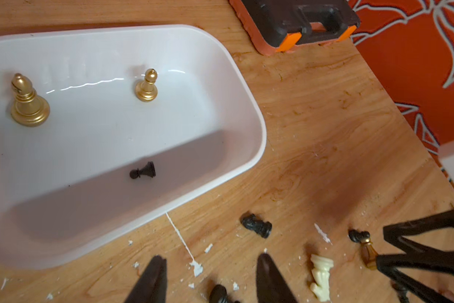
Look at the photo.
Input: When the small black pawn is moved to the storage box at (x=250, y=110), is the motion up or down in the image?
Output: up
Input: With the wrist camera held in place, toward which side should the small black pawn be moved to centre it horizontally in the image?
Output: right
Input: Taking the small black pawn as the fixed target, in which direction, right or left, must the storage box at (x=250, y=110) travel within the frame?
Output: left
